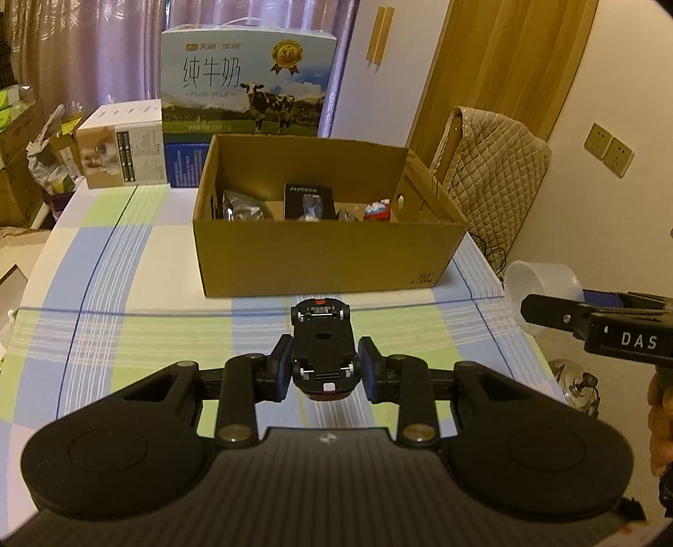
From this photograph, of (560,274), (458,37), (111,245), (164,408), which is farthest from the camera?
(458,37)

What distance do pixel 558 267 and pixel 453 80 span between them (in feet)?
2.136

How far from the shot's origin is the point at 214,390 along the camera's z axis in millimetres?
94

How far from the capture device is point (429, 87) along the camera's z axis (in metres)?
0.640

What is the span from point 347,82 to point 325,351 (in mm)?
1377

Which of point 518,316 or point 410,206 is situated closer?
point 518,316

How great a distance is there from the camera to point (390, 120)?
33.42 inches

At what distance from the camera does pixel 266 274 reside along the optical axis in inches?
14.55

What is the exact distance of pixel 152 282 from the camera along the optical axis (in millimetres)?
381

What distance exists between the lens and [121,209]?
46.1 cm

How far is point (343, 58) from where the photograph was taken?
1226 millimetres

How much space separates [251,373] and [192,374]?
0.73 inches

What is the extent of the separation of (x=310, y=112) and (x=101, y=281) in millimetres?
417

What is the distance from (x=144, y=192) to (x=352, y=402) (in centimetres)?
50.2

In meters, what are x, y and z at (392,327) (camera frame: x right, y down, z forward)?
(0.086, 0.082, 0.407)

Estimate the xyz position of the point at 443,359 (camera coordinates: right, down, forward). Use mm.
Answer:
(153, 123, 383)

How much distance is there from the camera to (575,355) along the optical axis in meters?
0.714

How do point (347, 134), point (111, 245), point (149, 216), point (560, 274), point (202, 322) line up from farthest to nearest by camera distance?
point (347, 134) > point (149, 216) > point (111, 245) > point (202, 322) > point (560, 274)

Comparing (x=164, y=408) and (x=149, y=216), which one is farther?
(x=149, y=216)

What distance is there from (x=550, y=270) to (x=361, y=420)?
24.2 cm

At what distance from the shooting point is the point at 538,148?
2.455 ft

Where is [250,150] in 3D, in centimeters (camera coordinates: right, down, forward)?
(-12.1, -18.2, 45.9)
